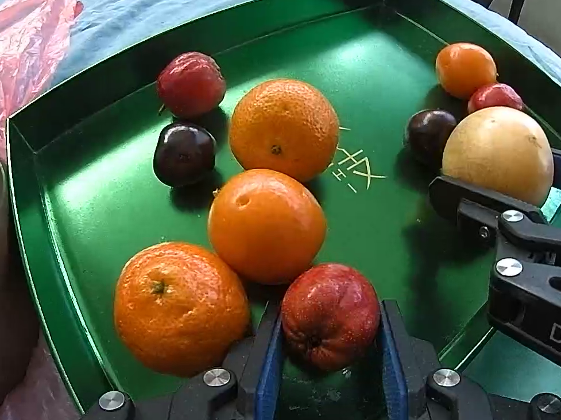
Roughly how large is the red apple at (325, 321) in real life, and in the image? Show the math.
Physical span ≈ 3.3 cm
Endpoints: (297, 357), (362, 275)
Span in pixels = √((362 - 297)² + (357 - 275)²) = 105 px
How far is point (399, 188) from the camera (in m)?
0.165
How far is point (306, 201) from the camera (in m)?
0.120
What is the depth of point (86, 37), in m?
0.206
